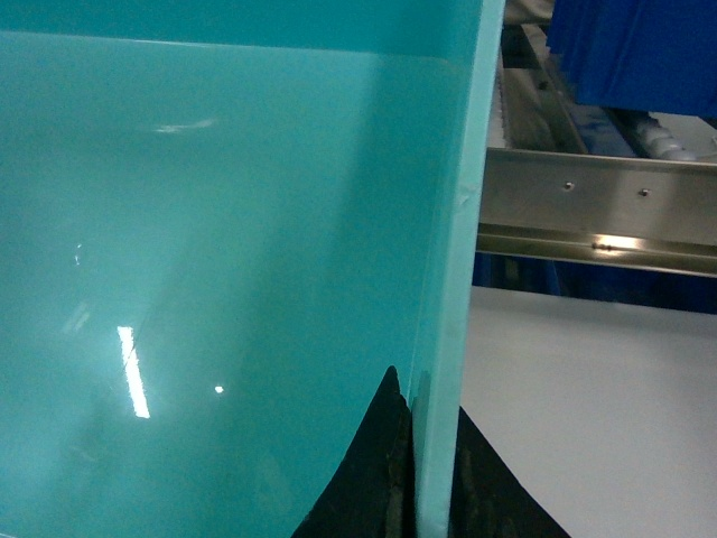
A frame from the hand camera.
From the camera's viewpoint, is the dark blue bin at (639, 57) closer in than the point at (207, 306)?
no

If you measured straight from the dark blue bin at (639, 57) to the steel rail at (594, 206) with a ruler, what would you get?
Somewhere around 17.5 centimeters.

please estimate depth for the steel rail at (594, 206)
39.9 centimeters.

How much further away from here is the point at (559, 368) than the point at (145, 494)?
The point at (559, 368) is 28.1 centimeters farther back.

Please report the distance between the lens and the point at (130, 487).
I'd estimate 16.3 centimeters.

The point at (354, 191) vs the point at (506, 417): is the first one nearer the camera?
yes

